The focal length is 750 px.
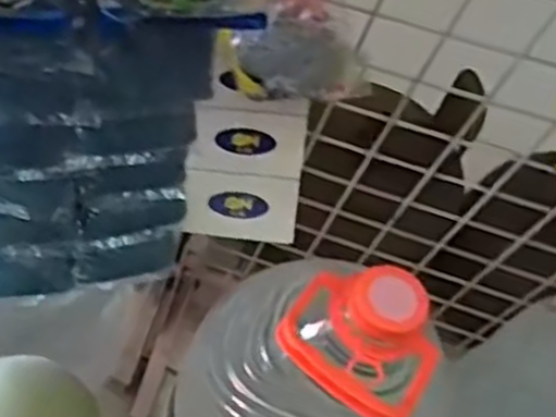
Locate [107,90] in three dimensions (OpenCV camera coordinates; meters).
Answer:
(-0.107, -0.074, 0.459)

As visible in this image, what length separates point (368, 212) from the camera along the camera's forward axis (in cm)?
76.4

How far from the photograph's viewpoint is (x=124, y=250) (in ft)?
1.92

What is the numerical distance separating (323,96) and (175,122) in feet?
0.38

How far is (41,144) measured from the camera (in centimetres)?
48.5

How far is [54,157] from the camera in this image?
497 mm

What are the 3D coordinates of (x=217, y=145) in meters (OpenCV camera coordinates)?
(-0.055, -0.054, 0.645)

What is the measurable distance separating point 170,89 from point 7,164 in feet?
0.41

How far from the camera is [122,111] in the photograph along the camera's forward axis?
1.580ft

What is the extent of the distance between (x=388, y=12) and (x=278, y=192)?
0.579ft

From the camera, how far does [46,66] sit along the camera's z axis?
422mm

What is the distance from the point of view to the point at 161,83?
47.7 cm

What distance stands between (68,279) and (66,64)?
0.697ft

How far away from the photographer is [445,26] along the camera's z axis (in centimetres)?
54.9

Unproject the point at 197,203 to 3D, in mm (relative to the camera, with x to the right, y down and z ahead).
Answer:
(-71, -5, 646)

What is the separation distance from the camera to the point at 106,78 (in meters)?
0.45

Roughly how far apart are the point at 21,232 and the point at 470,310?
0.52 metres
